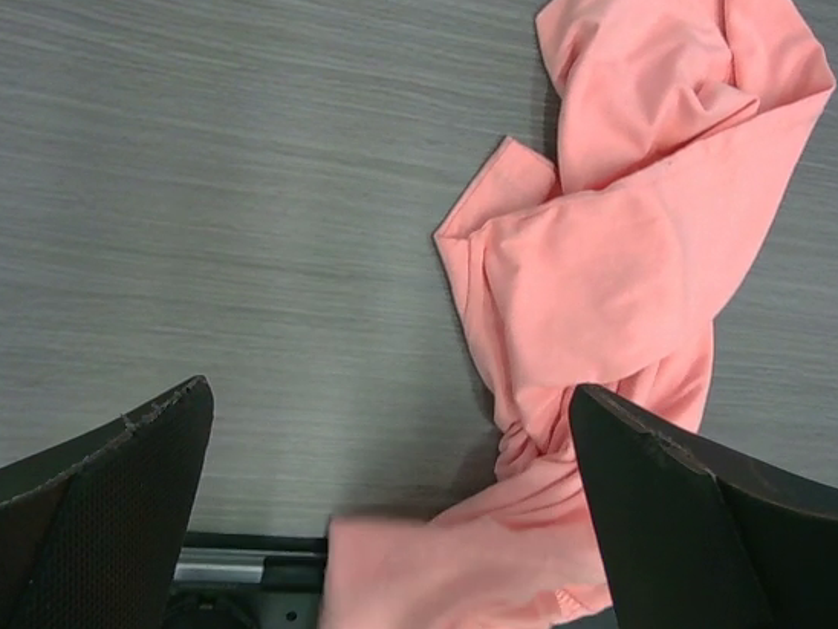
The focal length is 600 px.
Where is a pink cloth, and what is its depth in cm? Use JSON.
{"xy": [594, 267], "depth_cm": 33.8}
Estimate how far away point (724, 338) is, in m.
0.408
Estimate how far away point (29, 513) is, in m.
0.074
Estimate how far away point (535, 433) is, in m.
0.363
